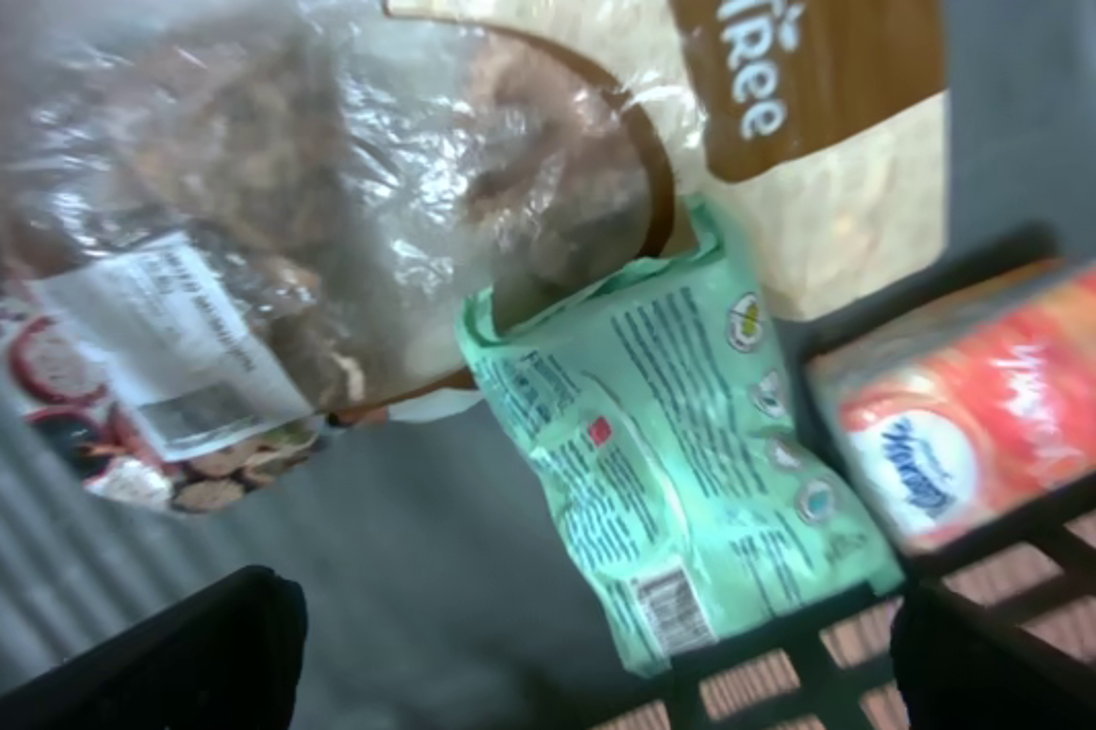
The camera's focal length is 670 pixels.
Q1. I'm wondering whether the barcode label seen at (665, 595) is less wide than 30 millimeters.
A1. yes

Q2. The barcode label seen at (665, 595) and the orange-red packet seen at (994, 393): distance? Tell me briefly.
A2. Estimated: 96 millimeters.

